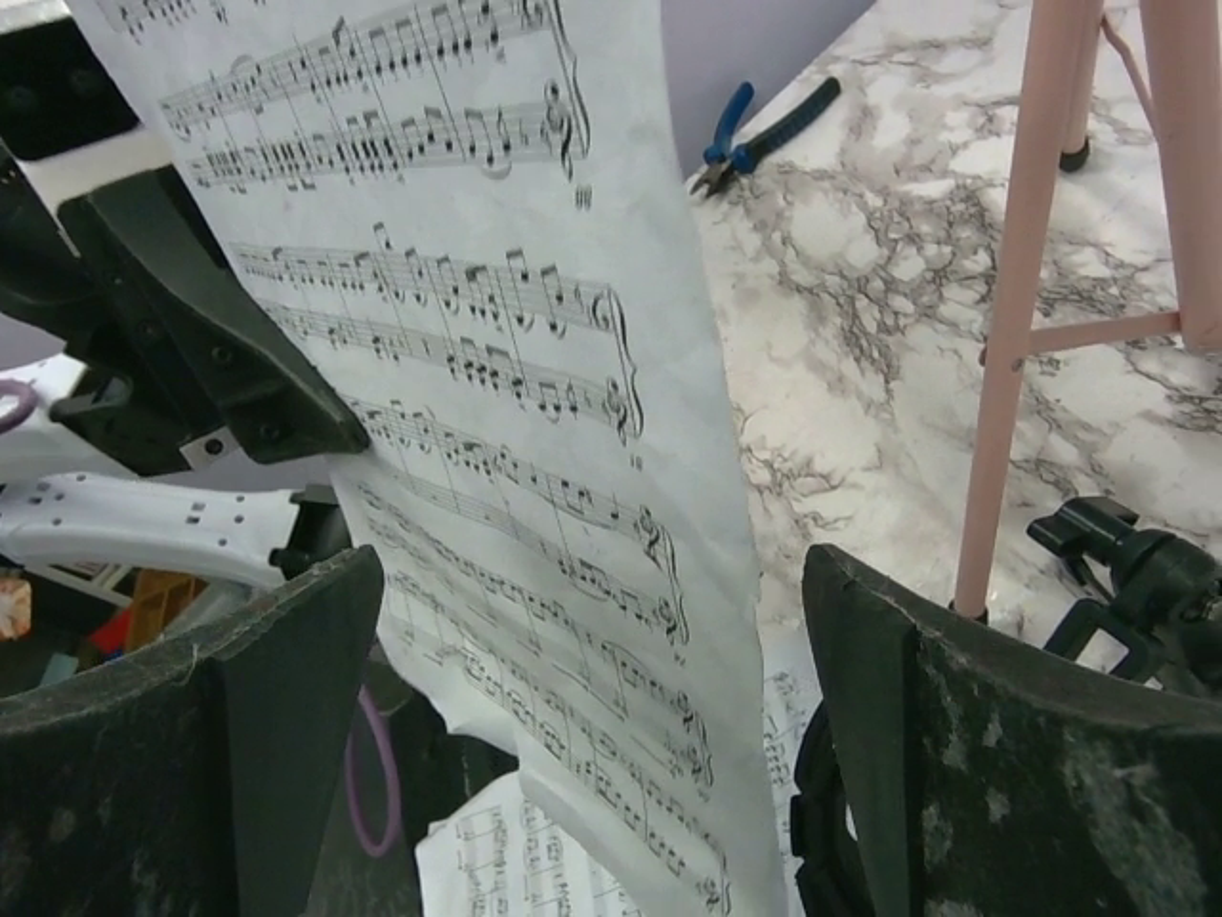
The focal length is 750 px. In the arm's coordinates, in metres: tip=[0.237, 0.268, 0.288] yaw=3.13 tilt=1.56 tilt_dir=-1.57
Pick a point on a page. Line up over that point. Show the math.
Page: pixel (434, 182)
Going straight down, the gripper lands at: (595, 567)
Error right in the picture ~ 0.014 m (measured parallel to the ground, though from here the point appears left of the landing spot)
Error up in the picture ~ 0.038 m
Picture right, in the arm's axes = (cos(yaw), sin(yaw)) = (cos(3.13), sin(3.13)) = (-1.000, 0.012)
Picture up, in the arm's axes = (-sin(yaw), cos(yaw)) = (-0.012, -1.000)
Move = error right * picture right + error up * picture up = 0.014 * (-1.000, 0.012) + 0.038 * (-0.012, -1.000) = (-0.014, -0.038) m
Goal = tip + move = (0.237, 0.268) + (-0.014, -0.038) = (0.223, 0.230) m
Length of the move = sqrt((-0.014)**2 + (-0.038)**2) = 0.040 m
Lined up to begin with (within 0.02 m)? 0.040 >= 0.02, so no
